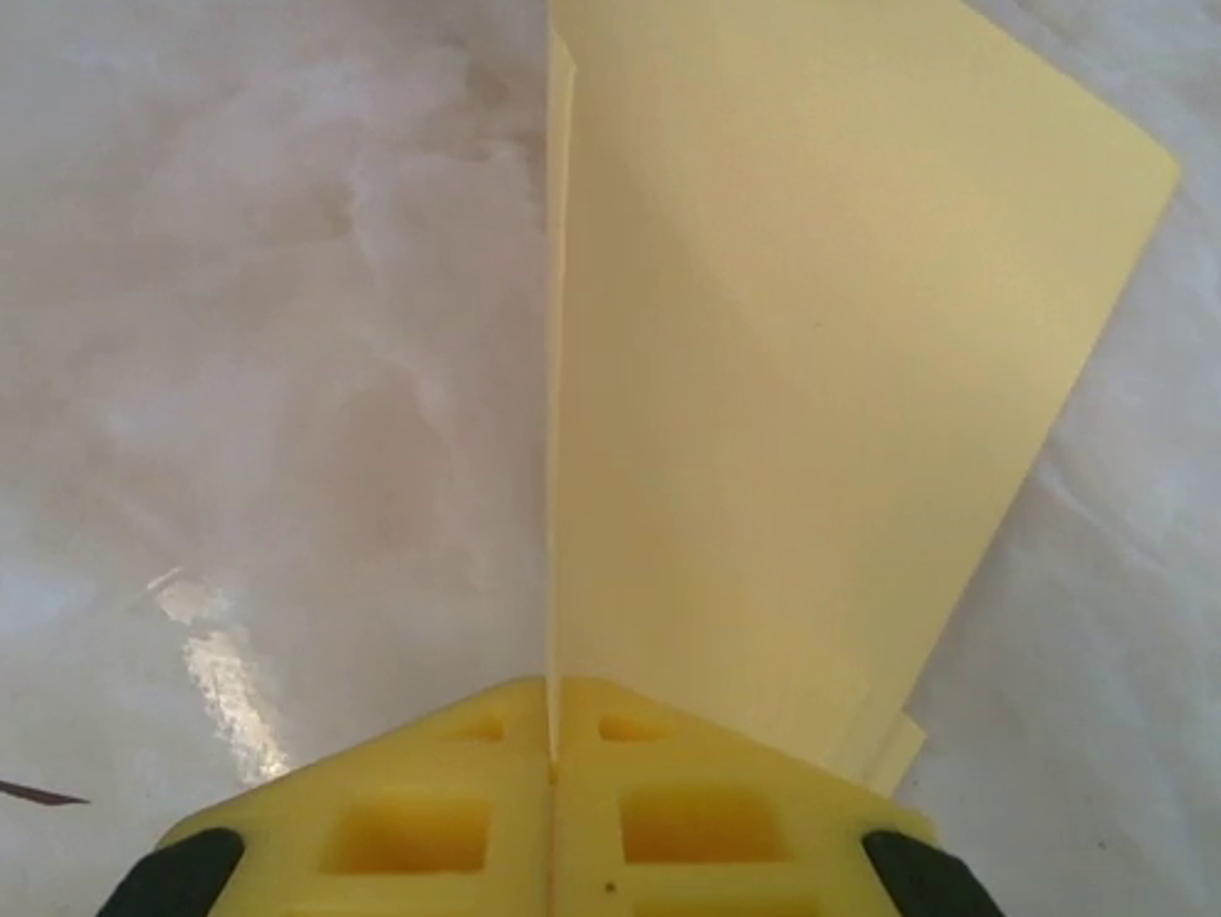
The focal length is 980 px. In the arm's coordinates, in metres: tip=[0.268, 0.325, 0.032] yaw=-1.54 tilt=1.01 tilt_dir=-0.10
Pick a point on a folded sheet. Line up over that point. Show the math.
Folded sheet: pixel (802, 379)
Going straight down, the gripper lands at: (518, 764)
Offset right in the image: about 0.042 m
Offset up in the image: about 0.055 m
Image right, in the arm's axes = (cos(yaw), sin(yaw)) = (cos(-1.54), sin(-1.54)) = (0.031, -1.000)
Image up, in the arm's axes = (-sin(yaw), cos(yaw)) = (1.000, 0.031)
Move = offset right * image right + offset up * image up = 0.042 * (0.031, -1.000) + 0.055 * (1.000, 0.031) = (0.056, -0.040) m
Target = tip + move = (0.268, 0.325) + (0.056, -0.040) = (0.324, 0.285) m
Length of the move = sqrt(0.056^2 + (-0.040)^2) = 0.069 m
Lined up before the move (within 0.02 m)? 0.069 >= 0.02, so no
